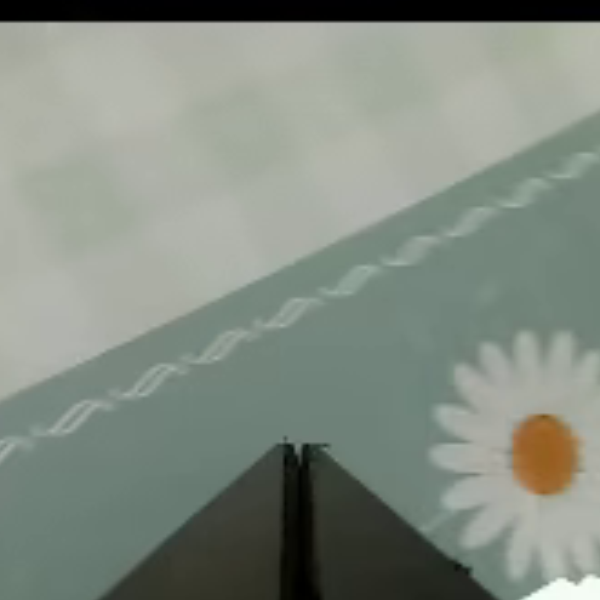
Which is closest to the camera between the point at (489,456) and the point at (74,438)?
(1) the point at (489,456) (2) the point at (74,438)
(2) the point at (74,438)
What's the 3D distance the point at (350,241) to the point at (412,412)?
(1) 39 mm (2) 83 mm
(2) 83 mm
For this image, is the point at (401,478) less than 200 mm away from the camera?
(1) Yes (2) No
(2) No
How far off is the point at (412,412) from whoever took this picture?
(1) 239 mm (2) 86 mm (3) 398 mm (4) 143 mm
(3) 398 mm
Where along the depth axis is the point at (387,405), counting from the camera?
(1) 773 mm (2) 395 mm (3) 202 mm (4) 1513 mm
(2) 395 mm
